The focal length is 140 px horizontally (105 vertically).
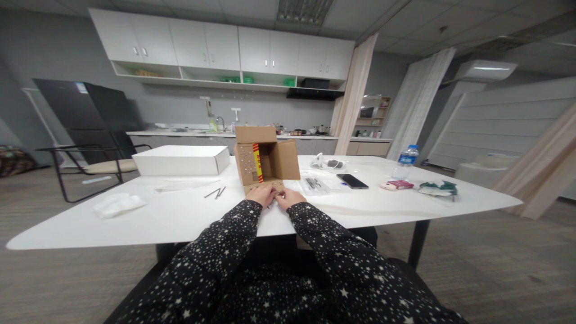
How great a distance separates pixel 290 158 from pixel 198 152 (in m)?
0.473

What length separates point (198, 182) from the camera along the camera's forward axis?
0.614 m

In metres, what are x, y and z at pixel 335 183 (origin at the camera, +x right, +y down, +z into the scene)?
(0.217, 0.117, 0.638)

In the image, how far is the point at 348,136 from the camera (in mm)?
2282

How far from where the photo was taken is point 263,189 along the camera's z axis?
436 mm

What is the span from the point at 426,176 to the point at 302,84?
7.557 ft

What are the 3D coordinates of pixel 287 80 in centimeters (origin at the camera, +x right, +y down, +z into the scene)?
(0.2, -168.4, 213.8)

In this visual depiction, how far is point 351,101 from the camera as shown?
2127mm

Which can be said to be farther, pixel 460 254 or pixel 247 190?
pixel 460 254

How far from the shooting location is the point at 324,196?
20.66 inches

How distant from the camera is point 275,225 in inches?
14.78

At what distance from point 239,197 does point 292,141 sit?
329 millimetres

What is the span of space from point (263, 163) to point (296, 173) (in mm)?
236

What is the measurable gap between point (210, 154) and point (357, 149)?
314.5 cm

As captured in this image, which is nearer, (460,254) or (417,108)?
(460,254)

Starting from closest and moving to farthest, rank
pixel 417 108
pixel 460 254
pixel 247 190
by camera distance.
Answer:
1. pixel 247 190
2. pixel 460 254
3. pixel 417 108

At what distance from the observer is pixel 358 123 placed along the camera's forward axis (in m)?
2.951

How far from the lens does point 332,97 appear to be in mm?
2467

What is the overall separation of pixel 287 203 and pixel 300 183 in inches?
9.09

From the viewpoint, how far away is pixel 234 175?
2.366ft

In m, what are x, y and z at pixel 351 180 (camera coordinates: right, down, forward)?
(0.312, 0.104, 0.688)

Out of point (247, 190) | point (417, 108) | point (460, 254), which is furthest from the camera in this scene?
point (417, 108)
